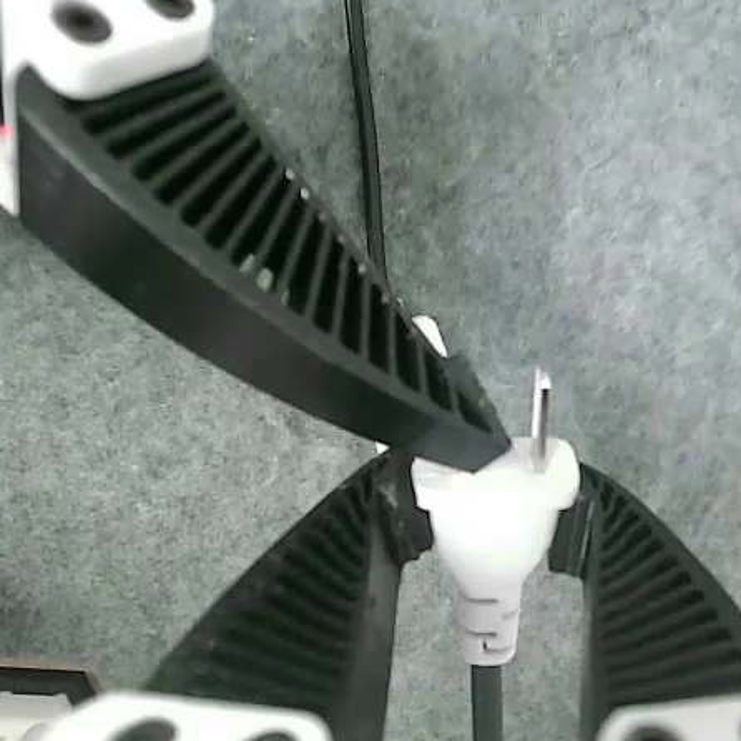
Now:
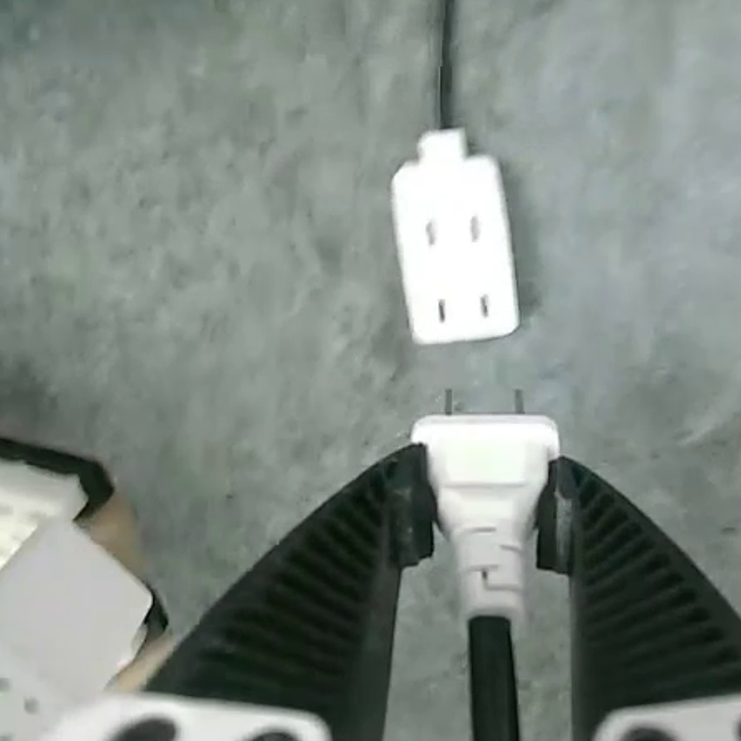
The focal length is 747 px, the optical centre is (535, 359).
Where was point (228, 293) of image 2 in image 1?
[204, 474]
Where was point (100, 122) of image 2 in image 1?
[75, 341]
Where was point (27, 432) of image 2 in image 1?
[10, 654]
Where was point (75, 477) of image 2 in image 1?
[62, 695]
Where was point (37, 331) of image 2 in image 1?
[18, 548]
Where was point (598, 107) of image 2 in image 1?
[505, 261]
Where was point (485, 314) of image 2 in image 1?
hidden
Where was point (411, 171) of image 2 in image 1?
hidden
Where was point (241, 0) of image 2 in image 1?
hidden
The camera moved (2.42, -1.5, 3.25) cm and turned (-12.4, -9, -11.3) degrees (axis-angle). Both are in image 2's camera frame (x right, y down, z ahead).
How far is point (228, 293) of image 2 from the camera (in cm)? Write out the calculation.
Match in image 1: (204, 474)
Lens distortion: small
Without the rotation = (204, 474) rotated by (12.4, 9, 11.3) degrees = (337, 258)
Shift in x = 337 - 228 = 109 px
Pixels from centre = 337 - 535 = -198 px
Depth = (focal length * move right - pixels from centre * move ahead) / shift = (747 * 2.42 - (-198) * 3.25) / 109 = (1807.74 - (-643.5)) / 109 = 2451.24 / 109 = 22.5 cm
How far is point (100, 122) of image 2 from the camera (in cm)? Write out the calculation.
Match in image 1: (75, 341)
Lens distortion: small
Without the rotation = (75, 341) rotated by (12.4, 9, 11.3) degrees = (236, 108)
Shift in x = 236 - 100 = 136 px
Pixels from centre = 236 - 535 = -299 px
Depth = (focal length * move right - pixels from centre * move ahead) / shift = (747 * 2.42 - (-299) * 3.25) / 136 = (1807.74 - (-971.75)) / 136 = 2779.49 / 136 = 20.4 cm
